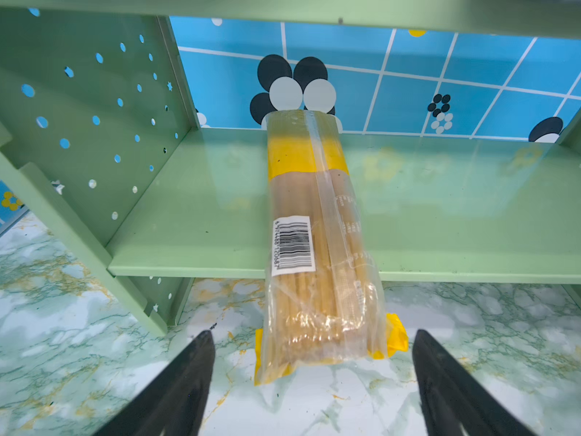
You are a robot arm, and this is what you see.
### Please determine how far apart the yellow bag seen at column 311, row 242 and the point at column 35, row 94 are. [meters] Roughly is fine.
0.17 m.

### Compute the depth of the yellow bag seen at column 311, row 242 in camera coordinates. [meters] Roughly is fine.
0.15 m.

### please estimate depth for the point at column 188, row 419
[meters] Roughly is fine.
0.09 m.

